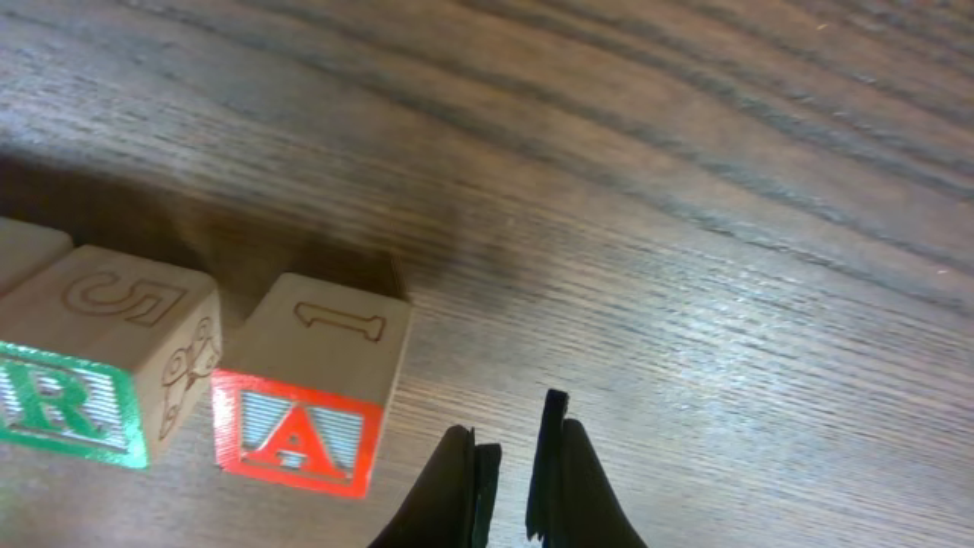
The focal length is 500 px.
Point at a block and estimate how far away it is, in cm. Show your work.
Location: (110, 321)
Endpoints: (83, 458), (125, 255)
Apparent size = √((125 - 83)² + (458 - 255)²) = 207 px
Actual size ≈ 4.1 cm
Depth = focal length · actual size / apparent size = 500 · 4.1 / 207 = 9.9 cm
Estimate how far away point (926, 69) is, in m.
0.079
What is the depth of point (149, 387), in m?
0.091
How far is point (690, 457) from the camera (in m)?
0.133
